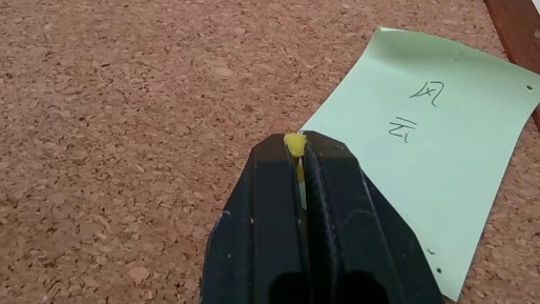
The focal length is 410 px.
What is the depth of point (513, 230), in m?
0.097
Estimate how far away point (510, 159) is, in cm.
11.1
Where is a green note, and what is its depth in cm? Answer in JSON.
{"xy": [431, 112], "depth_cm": 12.1}
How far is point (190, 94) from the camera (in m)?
0.120
